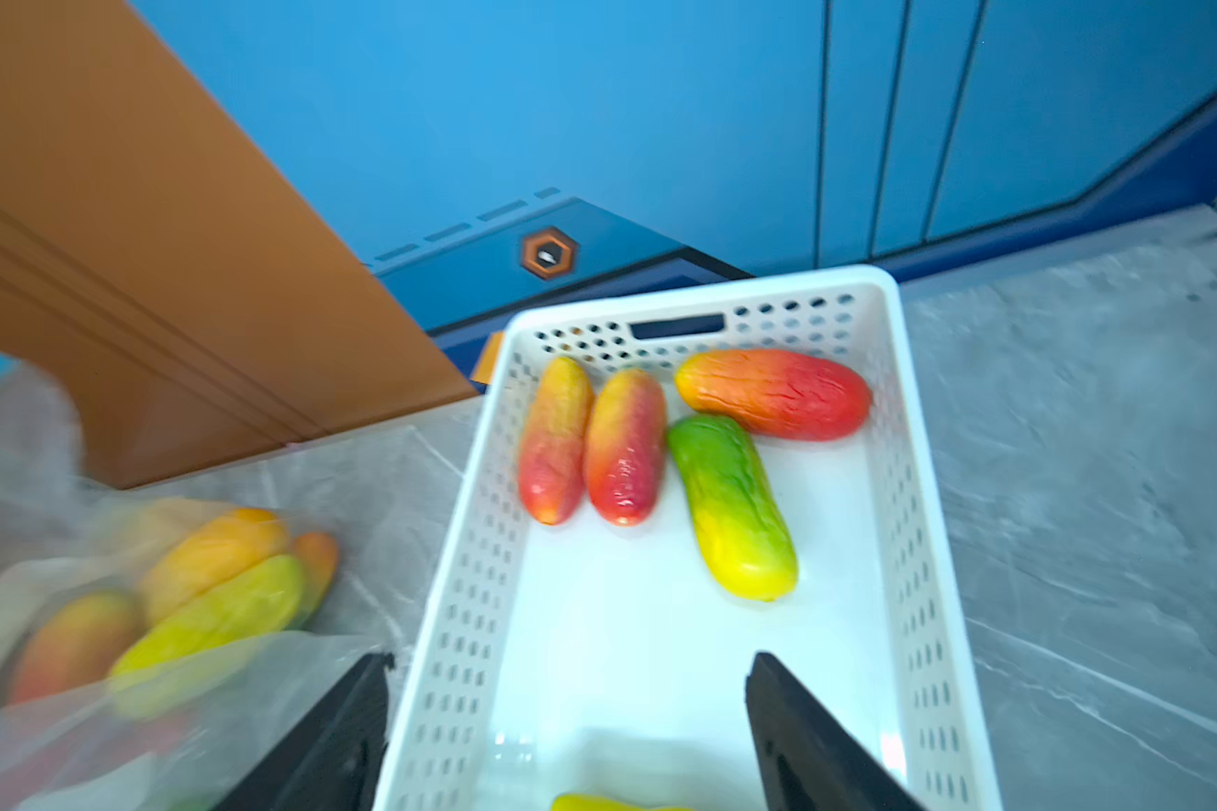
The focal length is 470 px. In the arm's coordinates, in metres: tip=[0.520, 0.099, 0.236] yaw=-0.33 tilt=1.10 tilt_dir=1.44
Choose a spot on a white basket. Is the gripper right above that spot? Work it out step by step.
White basket: at (584, 655)
Spot straight below the gripper: (716, 731)
Offset right in the image ≈ -0.078 m
Offset up in the image ≈ 0.040 m
Image right, in the arm's axes = (cos(yaw), sin(yaw)) = (cos(-0.33), sin(-0.33)) = (0.946, -0.324)
Image up, in the arm's axes = (-sin(yaw), cos(yaw)) = (0.324, 0.946)
Move = offset right × image right + offset up × image up = -0.078 × (0.946, -0.324) + 0.040 × (0.324, 0.946) = (-0.061, 0.063) m
Goal = tip + move = (0.520, 0.099) + (-0.061, 0.063) = (0.459, 0.162) m
Length of the move = √((-0.061)² + 0.063²) = 0.088 m
Lined up (within 0.02 m)? 0.088 ≥ 0.02, so no
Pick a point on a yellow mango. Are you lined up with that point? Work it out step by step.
Yellow mango: at (239, 538)
Spot straight below the gripper: (716, 731)
Offset right in the image ≈ -0.323 m
Offset up in the image ≈ 0.115 m
Image right, in the arm's axes = (cos(yaw), sin(yaw)) = (cos(-0.33), sin(-0.33)) = (0.946, -0.324)
Image up, in the arm's axes = (-sin(yaw), cos(yaw)) = (0.324, 0.946)
Move = offset right × image right + offset up × image up = -0.323 × (0.946, -0.324) + 0.115 × (0.324, 0.946) = (-0.268, 0.213) m
Goal = tip + move = (0.520, 0.099) + (-0.268, 0.213) = (0.252, 0.312) m
Length of the move = √((-0.268)² + 0.213²) = 0.342 m
Lined up (within 0.02 m)? 0.342 ≥ 0.02, so no
